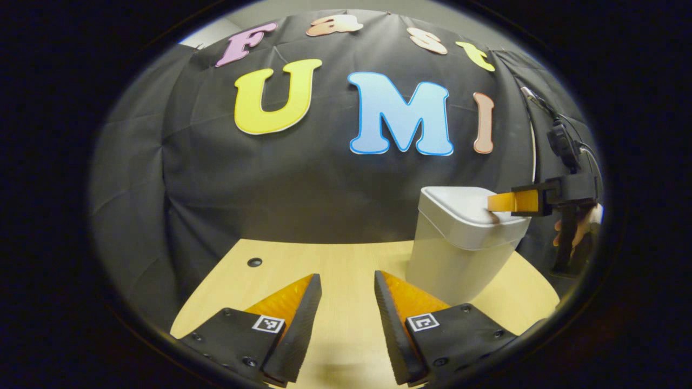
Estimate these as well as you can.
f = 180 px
Input: Is the spot at [315, 261] nearer to the camera than the spot at [458, 216], or the other way round? Reply in plain English.
Output: Pretty sure it's the spot at [458, 216].
Input: the spot at [367, 289] or the spot at [355, 138] nearer to camera
Reply in plain English.
Output: Pretty sure it's the spot at [367, 289].
Input: Give me the depth of the spot at [311, 107]. Use mm. Reply in plain English.
Output: It's 486 mm away.
